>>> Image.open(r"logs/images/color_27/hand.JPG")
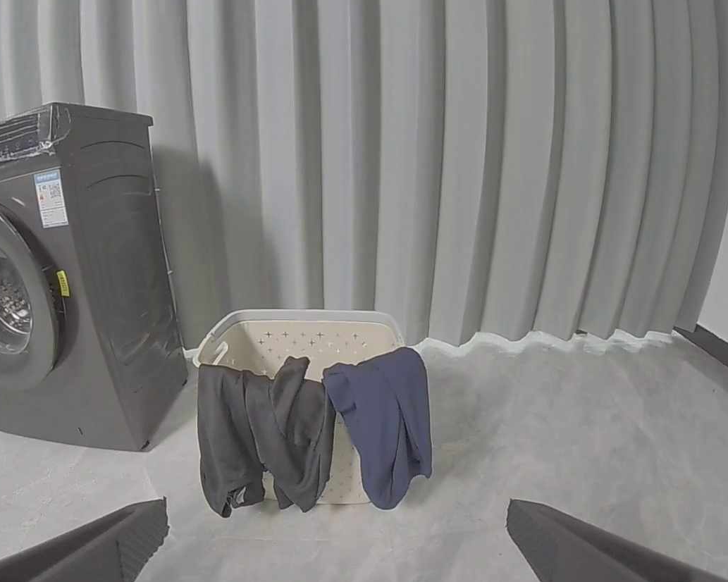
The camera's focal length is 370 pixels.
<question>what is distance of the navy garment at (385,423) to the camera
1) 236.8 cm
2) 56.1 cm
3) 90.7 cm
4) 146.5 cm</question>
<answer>2</answer>
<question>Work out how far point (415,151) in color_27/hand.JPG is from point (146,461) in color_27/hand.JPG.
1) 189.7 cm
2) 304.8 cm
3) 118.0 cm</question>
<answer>3</answer>
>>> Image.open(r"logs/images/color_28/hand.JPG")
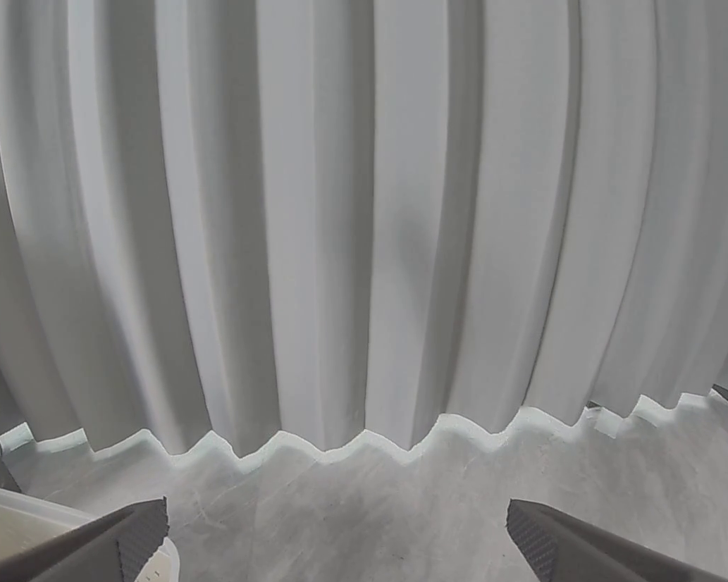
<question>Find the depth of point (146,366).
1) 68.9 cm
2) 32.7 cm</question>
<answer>1</answer>
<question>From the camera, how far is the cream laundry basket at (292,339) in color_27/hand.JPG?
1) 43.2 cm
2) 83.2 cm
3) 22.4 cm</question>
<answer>2</answer>
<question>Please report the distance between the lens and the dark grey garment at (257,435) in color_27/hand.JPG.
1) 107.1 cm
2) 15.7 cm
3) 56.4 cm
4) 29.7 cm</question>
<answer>3</answer>
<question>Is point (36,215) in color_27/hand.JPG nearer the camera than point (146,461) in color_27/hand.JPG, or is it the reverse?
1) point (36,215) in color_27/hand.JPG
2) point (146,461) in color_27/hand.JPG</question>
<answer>1</answer>
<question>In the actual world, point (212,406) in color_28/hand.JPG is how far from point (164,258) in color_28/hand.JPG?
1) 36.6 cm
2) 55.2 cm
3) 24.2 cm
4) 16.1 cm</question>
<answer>1</answer>
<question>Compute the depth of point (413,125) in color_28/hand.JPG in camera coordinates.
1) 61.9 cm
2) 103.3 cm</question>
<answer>1</answer>
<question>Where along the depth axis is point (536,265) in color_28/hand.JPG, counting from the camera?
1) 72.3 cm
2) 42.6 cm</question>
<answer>1</answer>
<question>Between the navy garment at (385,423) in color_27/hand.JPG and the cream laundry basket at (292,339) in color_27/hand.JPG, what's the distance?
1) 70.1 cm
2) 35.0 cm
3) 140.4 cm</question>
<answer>2</answer>
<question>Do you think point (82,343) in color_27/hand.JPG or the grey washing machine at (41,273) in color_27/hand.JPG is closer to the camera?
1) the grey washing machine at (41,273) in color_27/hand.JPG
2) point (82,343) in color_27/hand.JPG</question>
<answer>1</answer>
